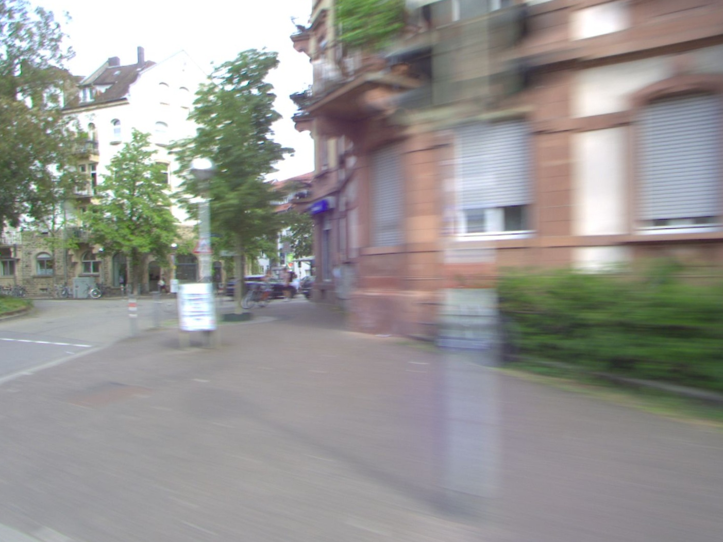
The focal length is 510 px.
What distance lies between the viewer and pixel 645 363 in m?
5.24

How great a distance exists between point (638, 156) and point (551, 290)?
2.88 meters

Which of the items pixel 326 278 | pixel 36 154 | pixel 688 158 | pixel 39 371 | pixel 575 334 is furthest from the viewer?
pixel 326 278

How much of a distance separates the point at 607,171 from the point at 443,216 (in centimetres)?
278

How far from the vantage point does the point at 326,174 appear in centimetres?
2177

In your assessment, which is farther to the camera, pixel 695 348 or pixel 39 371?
pixel 39 371

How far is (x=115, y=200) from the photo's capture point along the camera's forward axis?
37.4 meters

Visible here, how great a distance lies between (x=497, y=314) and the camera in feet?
23.6

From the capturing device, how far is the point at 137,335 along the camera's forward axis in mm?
12227

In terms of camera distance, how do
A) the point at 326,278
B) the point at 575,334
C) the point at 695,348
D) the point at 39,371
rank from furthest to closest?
the point at 326,278 → the point at 39,371 → the point at 575,334 → the point at 695,348

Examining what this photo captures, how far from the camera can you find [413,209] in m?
9.55

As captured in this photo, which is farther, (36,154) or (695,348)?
(36,154)

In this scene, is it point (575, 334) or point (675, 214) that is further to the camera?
point (675, 214)

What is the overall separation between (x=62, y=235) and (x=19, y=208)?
78.8 ft

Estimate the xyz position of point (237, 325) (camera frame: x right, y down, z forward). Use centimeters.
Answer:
(-322, 137, 1331)

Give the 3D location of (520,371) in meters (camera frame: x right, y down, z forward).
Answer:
(2.10, 1.27, 6.58)

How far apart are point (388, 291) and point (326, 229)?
505 inches

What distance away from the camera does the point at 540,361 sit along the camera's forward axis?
6408 mm

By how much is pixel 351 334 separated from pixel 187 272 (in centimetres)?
4380

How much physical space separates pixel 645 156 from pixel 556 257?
2.04 metres

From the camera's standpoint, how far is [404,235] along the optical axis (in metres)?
9.76

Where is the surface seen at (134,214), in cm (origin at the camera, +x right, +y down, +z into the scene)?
(-1619, -392, 3693)

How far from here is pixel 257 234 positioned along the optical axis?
15018 millimetres
